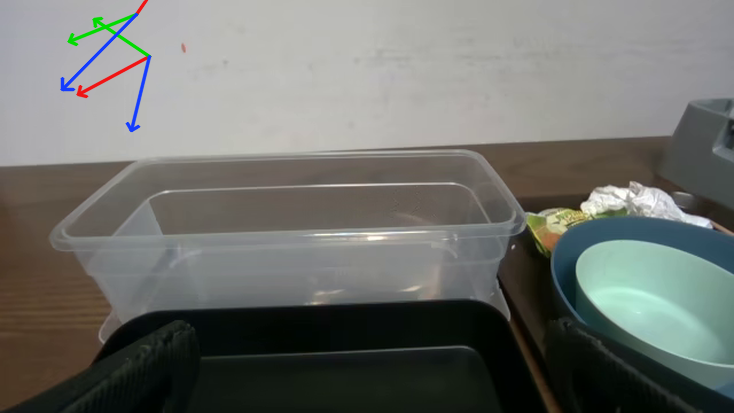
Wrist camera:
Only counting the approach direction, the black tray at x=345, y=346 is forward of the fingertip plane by 13.4 centimetres.
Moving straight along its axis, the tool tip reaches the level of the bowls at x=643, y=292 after 17.5 centimetres.
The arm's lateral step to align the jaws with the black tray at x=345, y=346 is 1.8 centimetres to the left.
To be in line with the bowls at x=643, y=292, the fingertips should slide 22.8 centimetres to the right.
